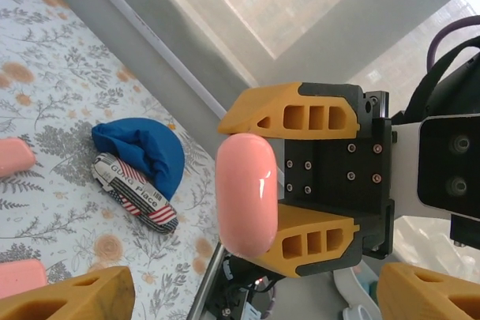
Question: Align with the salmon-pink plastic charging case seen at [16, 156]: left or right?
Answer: Left for the salmon-pink plastic charging case seen at [16, 156].

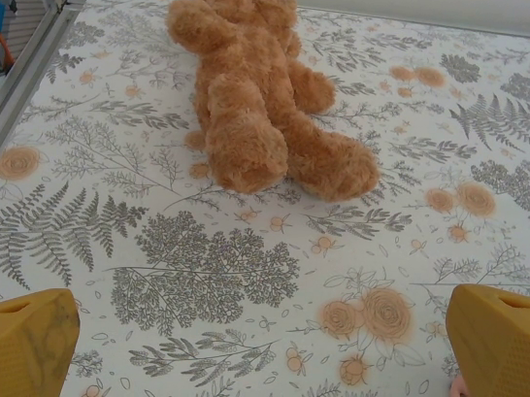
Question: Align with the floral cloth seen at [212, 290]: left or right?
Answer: Left for the floral cloth seen at [212, 290].

